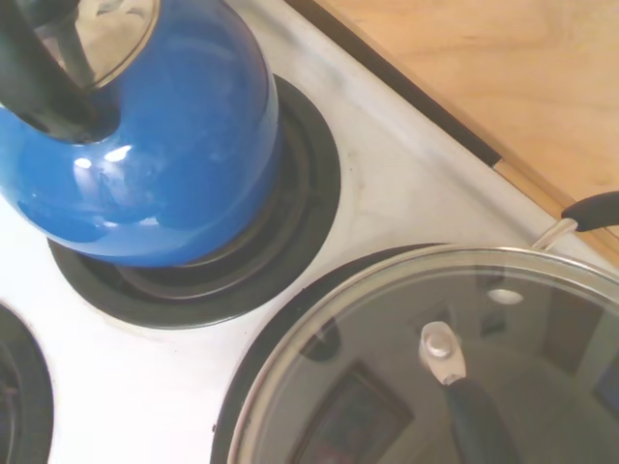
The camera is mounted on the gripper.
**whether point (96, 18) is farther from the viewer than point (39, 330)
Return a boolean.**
False

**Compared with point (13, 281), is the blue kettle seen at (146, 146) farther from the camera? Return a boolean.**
False

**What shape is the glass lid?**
The glass lid is round.

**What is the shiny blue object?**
It is a kettle with a black handle.

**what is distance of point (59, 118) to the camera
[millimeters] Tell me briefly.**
Measured from the camera, point (59, 118) is 207 mm away.

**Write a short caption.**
A kettle and a lidded pan sit on a white electric stove beside a wooden surface.

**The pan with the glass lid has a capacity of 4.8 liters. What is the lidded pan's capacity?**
4.8 liters

